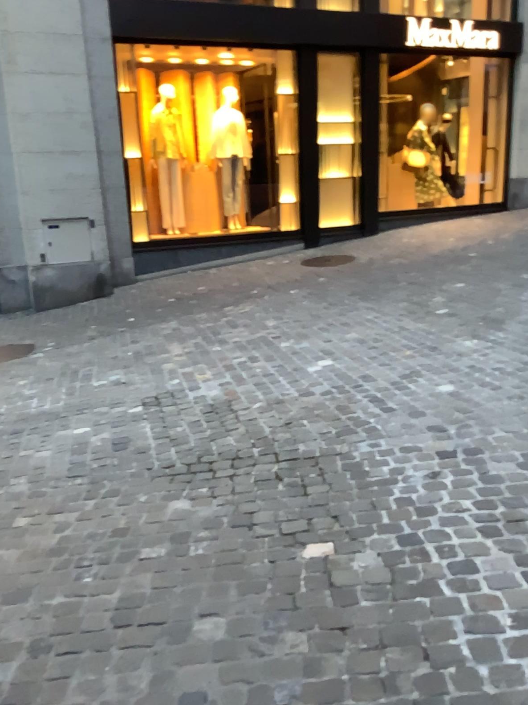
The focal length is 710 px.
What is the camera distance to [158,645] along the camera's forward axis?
203 cm

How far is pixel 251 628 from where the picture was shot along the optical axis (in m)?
2.06

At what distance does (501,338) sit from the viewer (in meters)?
4.86

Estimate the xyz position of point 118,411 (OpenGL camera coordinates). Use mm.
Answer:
(-927, -376, -4485)

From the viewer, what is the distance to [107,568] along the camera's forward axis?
2.52 m

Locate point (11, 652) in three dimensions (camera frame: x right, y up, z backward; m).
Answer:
(-0.75, -0.89, -2.09)

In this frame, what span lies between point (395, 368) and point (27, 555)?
2.66 m

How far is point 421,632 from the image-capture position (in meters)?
1.94

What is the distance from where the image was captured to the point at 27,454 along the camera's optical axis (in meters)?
3.94

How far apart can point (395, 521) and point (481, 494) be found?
1.26 feet

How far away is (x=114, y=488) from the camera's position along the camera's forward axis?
3295 mm

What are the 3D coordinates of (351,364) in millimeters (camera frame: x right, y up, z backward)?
(597, -85, -4785)

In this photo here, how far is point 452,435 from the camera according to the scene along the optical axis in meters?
3.38

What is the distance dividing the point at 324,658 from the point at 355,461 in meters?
1.42

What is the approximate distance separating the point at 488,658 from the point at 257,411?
244cm

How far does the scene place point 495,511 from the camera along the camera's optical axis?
258cm

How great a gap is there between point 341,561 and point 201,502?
833mm
